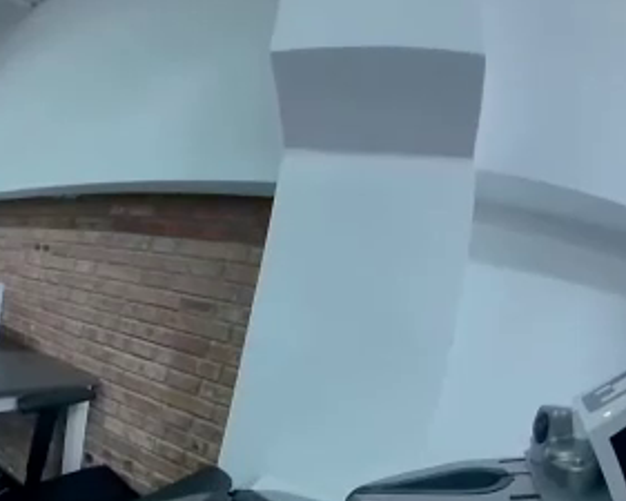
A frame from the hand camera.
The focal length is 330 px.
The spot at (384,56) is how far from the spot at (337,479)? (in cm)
About 82.7 cm
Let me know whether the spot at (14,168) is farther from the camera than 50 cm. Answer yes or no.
Yes
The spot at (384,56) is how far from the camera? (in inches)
About 25.5 in
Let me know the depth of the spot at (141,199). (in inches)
About 43.3 in
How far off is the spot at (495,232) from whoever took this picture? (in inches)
About 33.6 in
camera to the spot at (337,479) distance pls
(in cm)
About 58.4 cm
